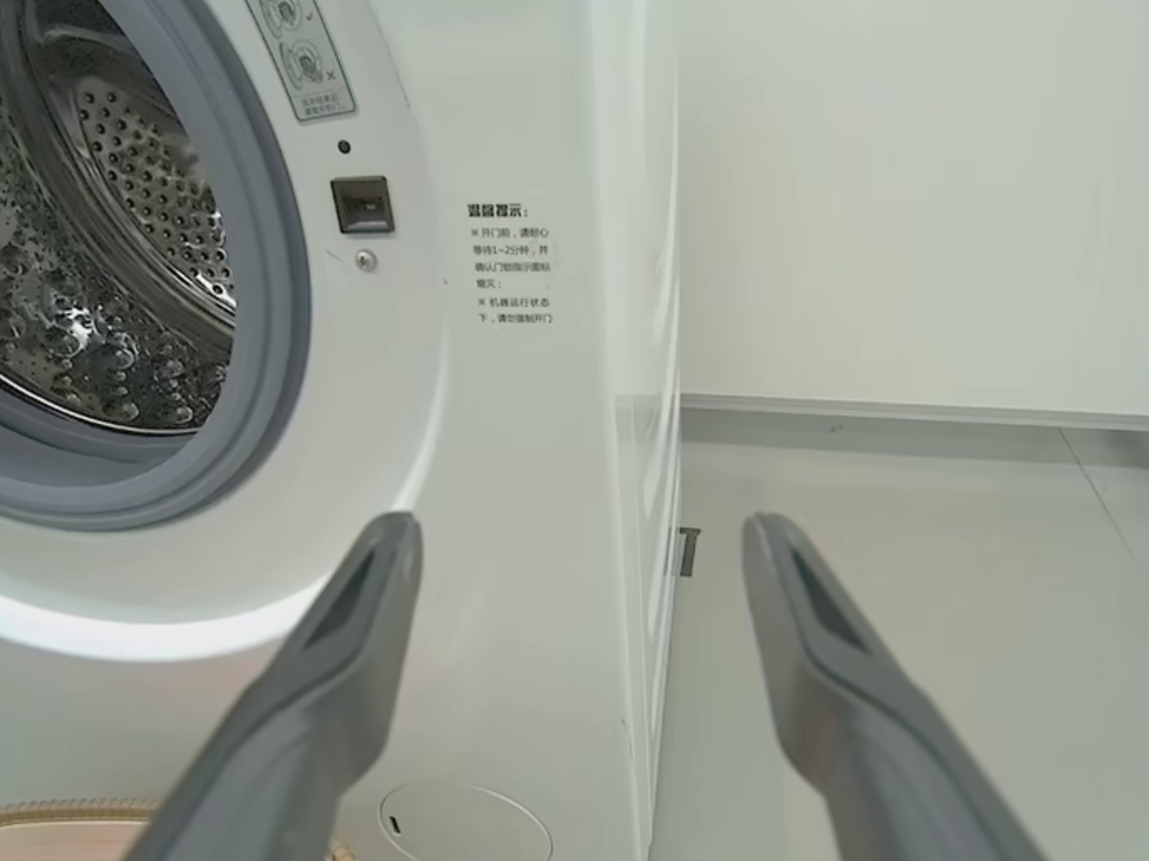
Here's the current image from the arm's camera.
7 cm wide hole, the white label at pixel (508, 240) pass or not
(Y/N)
Y
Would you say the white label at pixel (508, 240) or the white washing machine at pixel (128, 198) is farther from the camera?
white washing machine
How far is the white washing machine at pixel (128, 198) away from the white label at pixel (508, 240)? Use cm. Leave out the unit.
62.5
